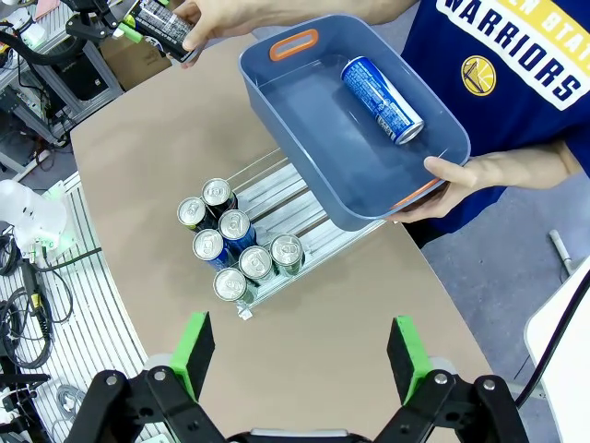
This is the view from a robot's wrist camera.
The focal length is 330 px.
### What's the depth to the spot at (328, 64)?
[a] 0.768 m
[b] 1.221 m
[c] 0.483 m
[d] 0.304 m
c

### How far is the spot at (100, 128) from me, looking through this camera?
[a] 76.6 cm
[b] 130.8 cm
a

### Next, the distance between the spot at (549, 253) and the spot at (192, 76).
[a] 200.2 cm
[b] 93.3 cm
a

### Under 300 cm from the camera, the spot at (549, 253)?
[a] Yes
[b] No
a

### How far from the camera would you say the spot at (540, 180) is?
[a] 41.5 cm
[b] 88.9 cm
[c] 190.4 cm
a

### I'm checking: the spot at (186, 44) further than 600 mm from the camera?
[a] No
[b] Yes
a

